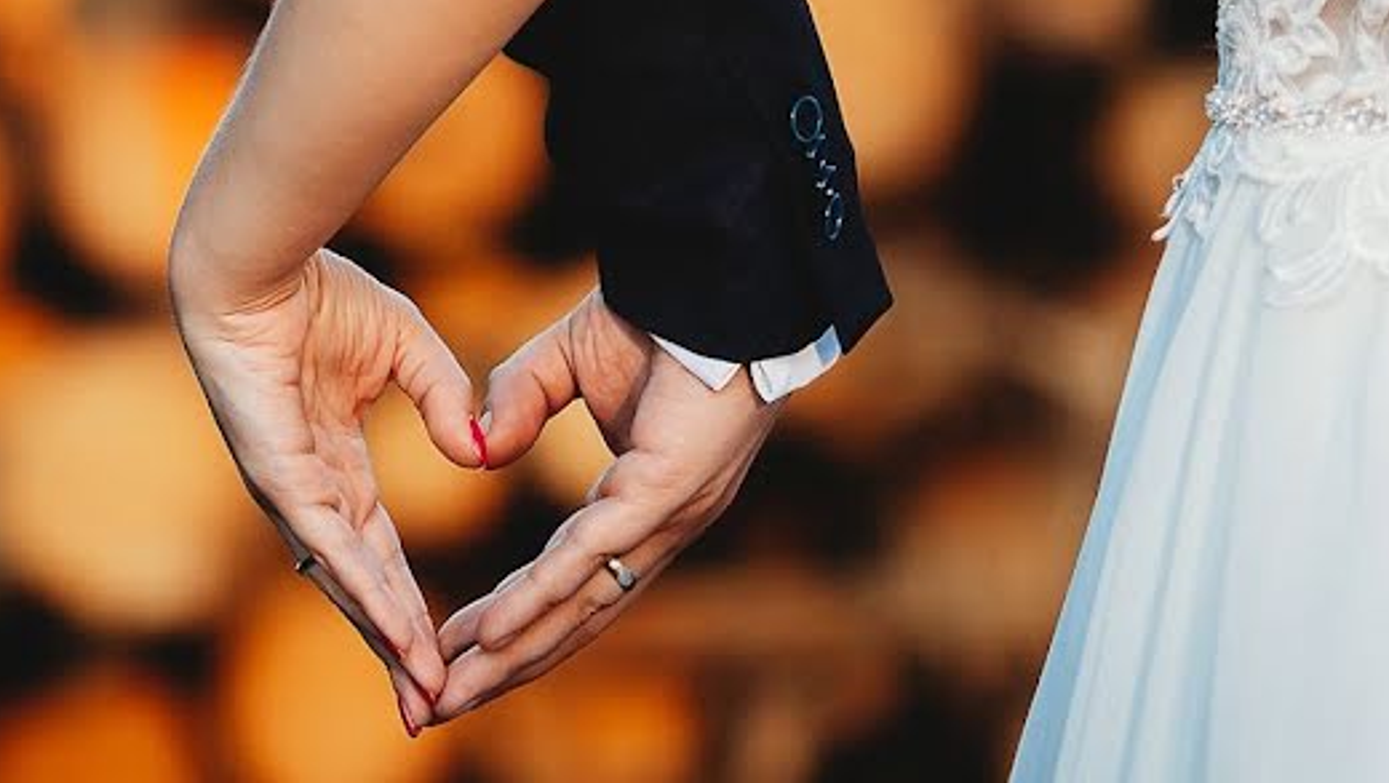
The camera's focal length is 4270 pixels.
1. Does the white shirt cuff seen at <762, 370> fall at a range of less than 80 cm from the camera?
No
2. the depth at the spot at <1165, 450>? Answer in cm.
144.8
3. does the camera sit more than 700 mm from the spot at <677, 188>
Yes
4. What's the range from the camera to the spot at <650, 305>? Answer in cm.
153.8
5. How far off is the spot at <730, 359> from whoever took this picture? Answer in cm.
152.7
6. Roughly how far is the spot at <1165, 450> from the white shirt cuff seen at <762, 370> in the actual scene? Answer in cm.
16.0
